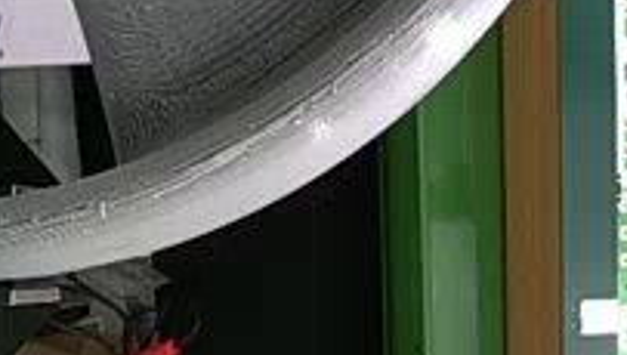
| depth to the spot at column 372, row 186 (centimeters) | 127 |
| the spot at column 29, row 7 farther than the spot at column 545, row 137 by (centimeters) | 52 |
| farther-by the spot at column 236, row 347 vs the spot at column 498, row 47 (centimeters) | 82 |
| the spot at column 217, row 297 camera range (centimeters) | 128 |
